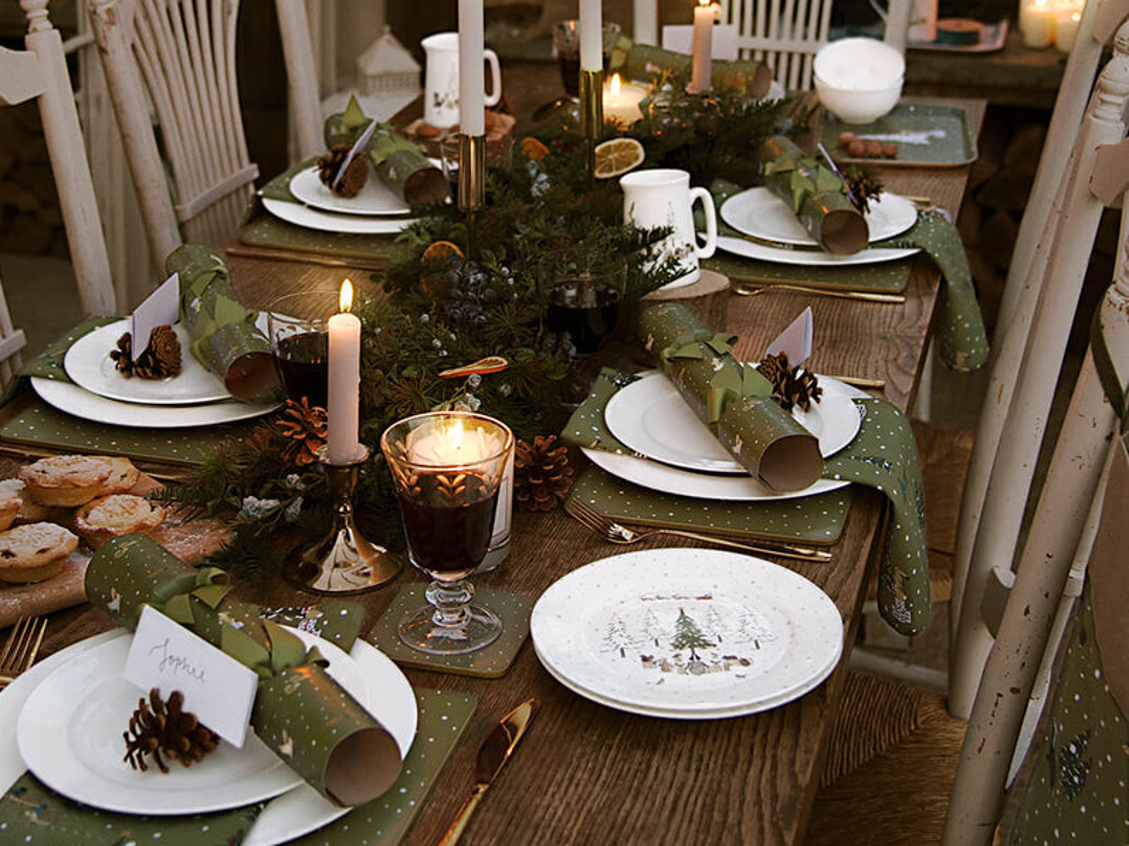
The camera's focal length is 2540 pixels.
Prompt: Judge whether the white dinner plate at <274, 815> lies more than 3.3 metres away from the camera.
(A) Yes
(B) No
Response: (B) No

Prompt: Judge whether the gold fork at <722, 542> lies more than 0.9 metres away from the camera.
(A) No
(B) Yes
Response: (B) Yes

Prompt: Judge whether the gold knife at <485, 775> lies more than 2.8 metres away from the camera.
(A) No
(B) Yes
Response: (A) No

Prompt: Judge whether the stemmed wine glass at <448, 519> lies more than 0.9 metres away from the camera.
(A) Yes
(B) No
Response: (A) Yes

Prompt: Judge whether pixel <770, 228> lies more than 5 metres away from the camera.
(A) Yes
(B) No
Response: (B) No

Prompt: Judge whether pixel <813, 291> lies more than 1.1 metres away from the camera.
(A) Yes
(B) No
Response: (A) Yes

